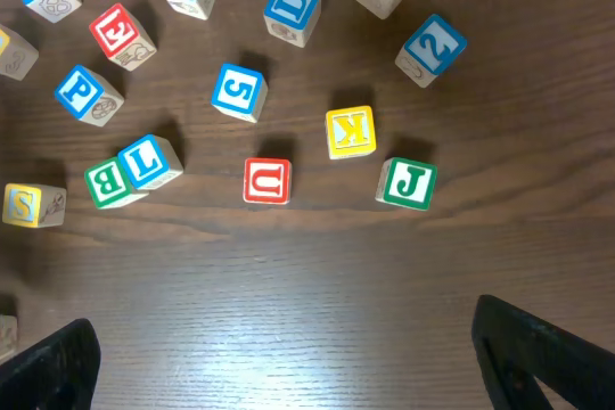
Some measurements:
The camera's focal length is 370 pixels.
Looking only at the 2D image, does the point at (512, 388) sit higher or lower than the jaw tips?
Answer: Lower
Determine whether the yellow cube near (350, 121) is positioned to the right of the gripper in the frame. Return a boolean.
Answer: True
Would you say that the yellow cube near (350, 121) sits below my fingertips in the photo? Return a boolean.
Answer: False
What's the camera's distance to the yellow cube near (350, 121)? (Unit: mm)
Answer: Approximately 244 millimetres
